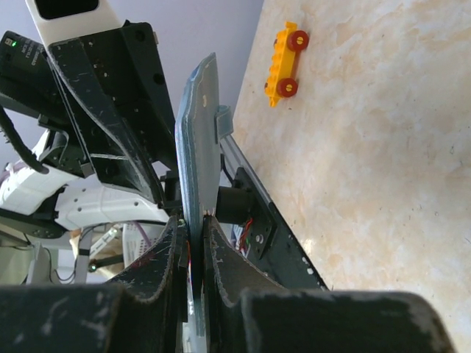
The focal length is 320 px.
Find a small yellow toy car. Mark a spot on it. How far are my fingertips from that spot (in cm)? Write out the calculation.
Where the fingertips would meet: at (196, 222), depth ≈ 14.9 cm
Small yellow toy car: at (292, 38), depth ≈ 43.8 cm
Ahead = object depth − fingertip depth = 43.8 − 14.9 = 28.9 cm
Right of the fingertips ≈ 12.5 cm
Down from the fingertips ≈ -21.4 cm
Straight-line distance = √(ahead² + right² + down²) = √(28.9² + 12.5² + (-21.4)²) = 38.1 cm
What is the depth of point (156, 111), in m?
0.222
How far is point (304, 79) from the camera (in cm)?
43.8
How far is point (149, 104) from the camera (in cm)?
22.4
